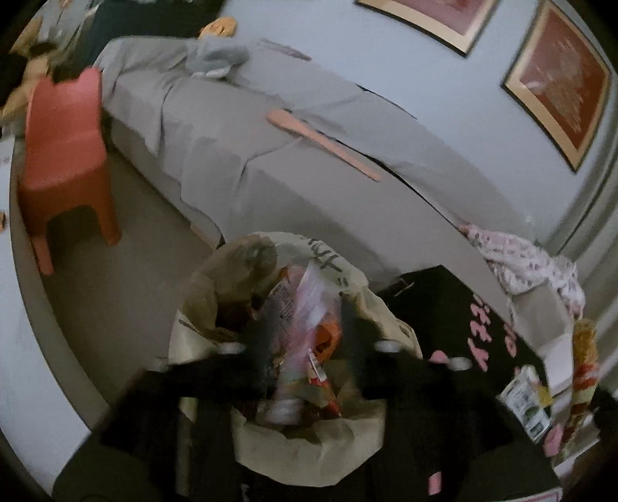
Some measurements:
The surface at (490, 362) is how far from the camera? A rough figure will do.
12 inches.
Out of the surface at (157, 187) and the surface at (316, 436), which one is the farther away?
The surface at (157, 187).
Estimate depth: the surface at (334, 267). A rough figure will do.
10 inches.
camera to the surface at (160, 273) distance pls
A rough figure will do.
26 inches.
